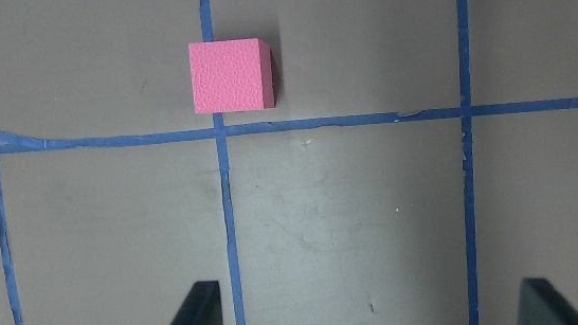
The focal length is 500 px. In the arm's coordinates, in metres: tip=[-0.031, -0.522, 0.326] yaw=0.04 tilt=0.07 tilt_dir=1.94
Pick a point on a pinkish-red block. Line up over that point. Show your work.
Pinkish-red block: at (231, 70)
Spot straight below the gripper: (363, 160)
Offset right in the picture: about -0.111 m
Offset up in the picture: about 0.086 m
Picture right, in the arm's axes = (cos(yaw), sin(yaw)) = (cos(0.04), sin(0.04)) = (0.999, 0.040)
Picture up, in the arm's axes = (-sin(yaw), cos(yaw)) = (-0.040, 0.999)
Move = offset right * picture right + offset up * picture up = -0.111 * (0.999, 0.040) + 0.086 * (-0.040, 0.999) = (-0.114, 0.081) m
Target = tip + move = (-0.031, -0.522) + (-0.114, 0.081) = (-0.145, -0.441) m
Distance to move = sqrt((-0.114)^2 + 0.081^2) = 0.140 m
Lined up before moving (within 0.02 m)? 0.140 >= 0.02, so no
